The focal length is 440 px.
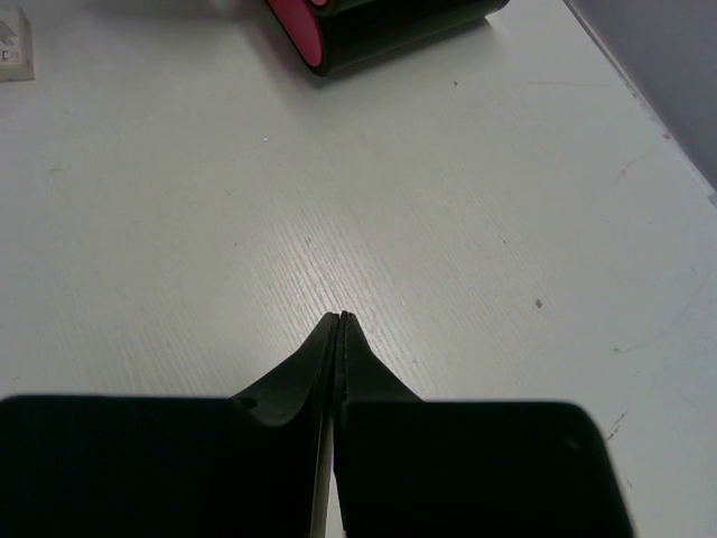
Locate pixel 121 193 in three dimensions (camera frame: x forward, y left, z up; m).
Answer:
(0.315, 0.172, 0.060)

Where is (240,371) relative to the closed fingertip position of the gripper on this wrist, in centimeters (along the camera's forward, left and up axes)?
(14.6, 7.4, -4.8)

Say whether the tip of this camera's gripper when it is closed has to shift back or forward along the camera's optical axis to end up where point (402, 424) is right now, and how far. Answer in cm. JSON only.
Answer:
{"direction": "back", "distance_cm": 11.7}

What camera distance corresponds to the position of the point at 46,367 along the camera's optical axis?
0.276m

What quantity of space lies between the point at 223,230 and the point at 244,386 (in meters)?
0.113

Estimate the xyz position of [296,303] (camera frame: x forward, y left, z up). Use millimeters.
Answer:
(315, 45, -20)

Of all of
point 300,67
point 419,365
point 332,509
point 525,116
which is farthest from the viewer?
point 525,116

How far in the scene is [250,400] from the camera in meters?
0.077

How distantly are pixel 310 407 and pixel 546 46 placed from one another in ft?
1.547

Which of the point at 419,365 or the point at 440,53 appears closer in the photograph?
the point at 419,365

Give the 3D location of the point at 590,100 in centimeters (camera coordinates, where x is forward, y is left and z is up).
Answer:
(41.7, -22.3, 16.8)

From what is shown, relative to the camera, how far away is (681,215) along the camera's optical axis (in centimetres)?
39.8

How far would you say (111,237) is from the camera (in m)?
0.306

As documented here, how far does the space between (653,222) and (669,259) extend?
1.40 inches

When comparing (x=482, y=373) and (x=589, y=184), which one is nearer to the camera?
(x=482, y=373)

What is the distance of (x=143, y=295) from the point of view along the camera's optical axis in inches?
11.75

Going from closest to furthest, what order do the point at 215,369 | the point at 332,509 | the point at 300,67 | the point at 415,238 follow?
the point at 332,509 < the point at 215,369 < the point at 415,238 < the point at 300,67

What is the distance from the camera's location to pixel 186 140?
33.5cm

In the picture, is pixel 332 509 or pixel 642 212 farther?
pixel 642 212

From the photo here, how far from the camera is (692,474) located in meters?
0.331

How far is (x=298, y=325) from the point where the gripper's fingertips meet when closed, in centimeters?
16.6

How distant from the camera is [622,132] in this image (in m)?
0.413

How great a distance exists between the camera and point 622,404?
0.336 metres

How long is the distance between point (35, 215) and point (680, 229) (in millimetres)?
525

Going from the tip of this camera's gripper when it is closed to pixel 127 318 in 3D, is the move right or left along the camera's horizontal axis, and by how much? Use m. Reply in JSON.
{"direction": "left", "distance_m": 0.149}

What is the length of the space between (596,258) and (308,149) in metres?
0.257

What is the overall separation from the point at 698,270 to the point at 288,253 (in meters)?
0.358
